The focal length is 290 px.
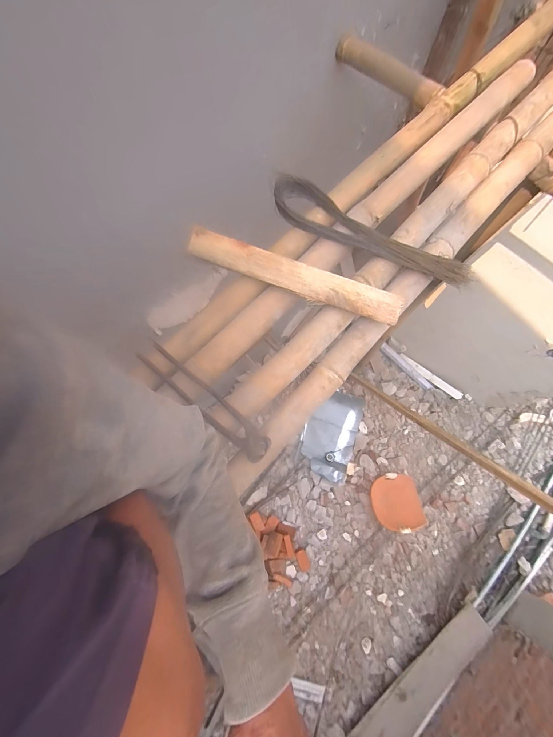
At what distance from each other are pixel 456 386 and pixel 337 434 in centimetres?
96.2

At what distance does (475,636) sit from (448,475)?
902 mm

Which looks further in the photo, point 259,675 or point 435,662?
point 435,662

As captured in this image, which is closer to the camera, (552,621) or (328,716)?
(552,621)

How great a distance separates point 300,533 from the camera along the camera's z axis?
216.7 centimetres

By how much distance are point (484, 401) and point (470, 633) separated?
1.433 meters

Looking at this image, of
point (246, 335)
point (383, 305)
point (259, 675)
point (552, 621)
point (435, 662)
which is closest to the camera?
point (259, 675)

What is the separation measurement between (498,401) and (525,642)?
1.357 meters

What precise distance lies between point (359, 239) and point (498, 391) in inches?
76.39

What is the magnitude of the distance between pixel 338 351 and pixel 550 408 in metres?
2.386

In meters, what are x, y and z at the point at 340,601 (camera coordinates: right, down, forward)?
(0.448, 1.636, 2.026)

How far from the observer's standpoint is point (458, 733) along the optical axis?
154.8 cm

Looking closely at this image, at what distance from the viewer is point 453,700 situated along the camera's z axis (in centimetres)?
166.9

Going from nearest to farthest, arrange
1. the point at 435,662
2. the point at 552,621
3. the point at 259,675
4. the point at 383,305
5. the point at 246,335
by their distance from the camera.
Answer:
the point at 259,675
the point at 383,305
the point at 246,335
the point at 552,621
the point at 435,662

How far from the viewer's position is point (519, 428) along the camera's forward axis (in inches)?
80.19

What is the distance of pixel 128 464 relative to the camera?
0.669ft

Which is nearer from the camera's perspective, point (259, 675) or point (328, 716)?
point (259, 675)

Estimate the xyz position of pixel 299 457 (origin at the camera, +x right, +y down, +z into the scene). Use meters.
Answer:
(0.180, 0.689, 2.245)

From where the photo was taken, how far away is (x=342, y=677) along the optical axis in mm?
1902

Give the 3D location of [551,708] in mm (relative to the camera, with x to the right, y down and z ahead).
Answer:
(1278, 1581, 1342)

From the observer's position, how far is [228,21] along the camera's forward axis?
2.174 ft

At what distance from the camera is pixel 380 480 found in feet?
7.160

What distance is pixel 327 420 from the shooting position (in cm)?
225.8
